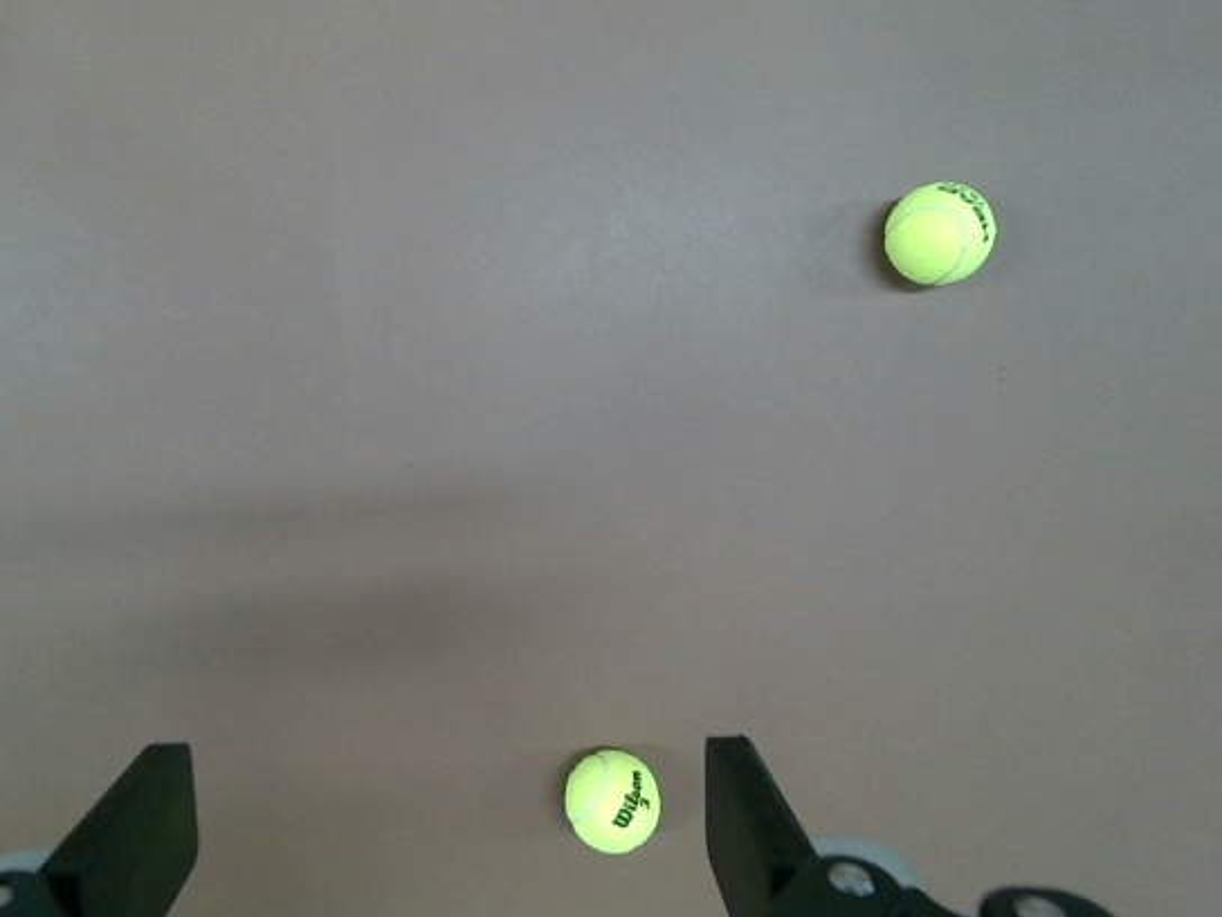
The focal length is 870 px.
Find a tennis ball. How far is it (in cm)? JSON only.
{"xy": [940, 234], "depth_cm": 55.7}
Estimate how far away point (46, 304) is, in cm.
63.2
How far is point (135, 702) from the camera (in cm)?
66.2
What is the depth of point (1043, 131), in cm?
60.1
